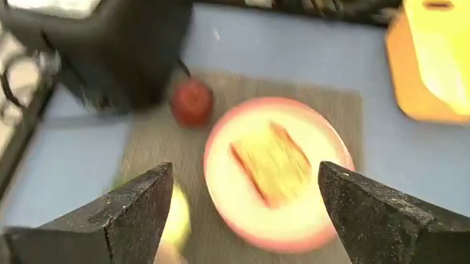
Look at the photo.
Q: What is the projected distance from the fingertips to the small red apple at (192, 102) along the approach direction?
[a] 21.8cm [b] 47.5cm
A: [a]
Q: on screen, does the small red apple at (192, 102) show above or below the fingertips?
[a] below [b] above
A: [b]
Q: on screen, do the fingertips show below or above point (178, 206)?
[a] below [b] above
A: [b]
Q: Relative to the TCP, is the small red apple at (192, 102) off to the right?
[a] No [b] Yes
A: [a]
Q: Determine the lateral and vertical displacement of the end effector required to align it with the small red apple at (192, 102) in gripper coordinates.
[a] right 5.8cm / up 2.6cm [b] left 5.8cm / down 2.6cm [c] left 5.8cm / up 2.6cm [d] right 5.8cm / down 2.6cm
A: [b]
